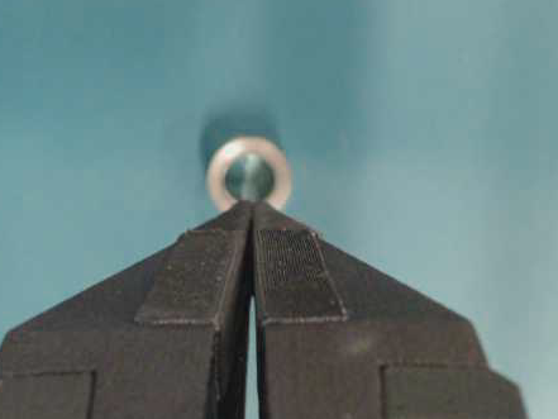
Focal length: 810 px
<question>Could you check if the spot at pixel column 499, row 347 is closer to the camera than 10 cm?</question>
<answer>no</answer>
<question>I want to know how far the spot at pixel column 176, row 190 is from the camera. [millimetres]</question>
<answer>229 mm</answer>
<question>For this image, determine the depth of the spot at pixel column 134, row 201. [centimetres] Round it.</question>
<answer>23 cm</answer>
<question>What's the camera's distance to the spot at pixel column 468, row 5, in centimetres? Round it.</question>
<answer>23 cm</answer>
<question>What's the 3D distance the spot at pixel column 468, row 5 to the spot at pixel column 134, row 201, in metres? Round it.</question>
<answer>0.11 m</answer>
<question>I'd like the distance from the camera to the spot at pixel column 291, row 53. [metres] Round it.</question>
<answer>0.23 m</answer>
